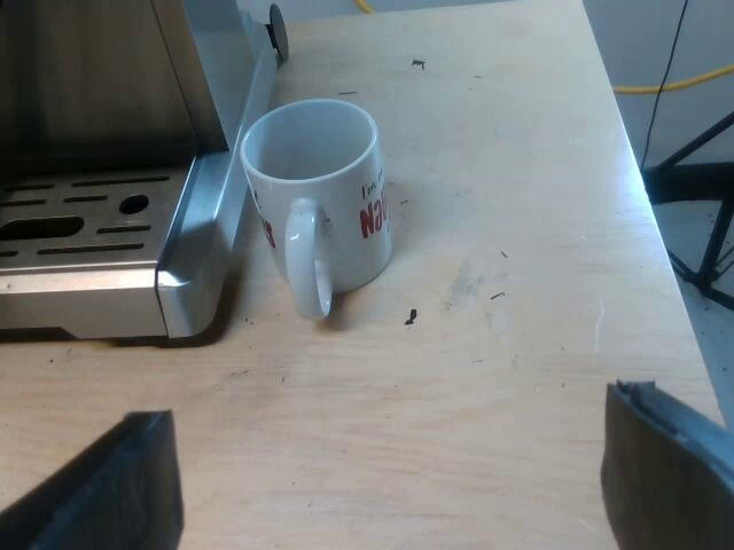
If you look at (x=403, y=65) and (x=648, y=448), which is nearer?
(x=648, y=448)

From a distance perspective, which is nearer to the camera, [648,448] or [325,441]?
[648,448]

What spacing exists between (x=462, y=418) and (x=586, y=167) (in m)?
0.234

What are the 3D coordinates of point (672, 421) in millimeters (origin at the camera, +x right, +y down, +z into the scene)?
(38, 17, 91)

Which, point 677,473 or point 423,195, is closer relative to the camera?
point 677,473

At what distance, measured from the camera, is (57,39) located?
0.430 m

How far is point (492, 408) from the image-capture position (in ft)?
1.269

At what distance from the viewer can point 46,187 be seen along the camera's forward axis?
18.52 inches

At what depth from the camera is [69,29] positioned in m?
0.425

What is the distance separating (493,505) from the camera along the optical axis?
349 mm

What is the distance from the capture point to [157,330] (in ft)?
1.385

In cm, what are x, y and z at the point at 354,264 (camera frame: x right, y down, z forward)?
(-1.4, -1.5, 44.1)

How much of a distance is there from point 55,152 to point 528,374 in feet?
1.158

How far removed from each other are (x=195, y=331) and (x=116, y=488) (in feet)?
1.140

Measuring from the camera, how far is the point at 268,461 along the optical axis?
14.91 inches

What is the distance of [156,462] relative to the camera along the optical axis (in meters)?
0.094

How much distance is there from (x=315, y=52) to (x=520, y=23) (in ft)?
0.640

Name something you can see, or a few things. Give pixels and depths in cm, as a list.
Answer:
- mug (321, 206): 39.8 cm
- pale wooden table (493, 378): 40.0 cm
- drip tray (86, 229): 43.5 cm
- espresso machine (103, 103): 46.1 cm
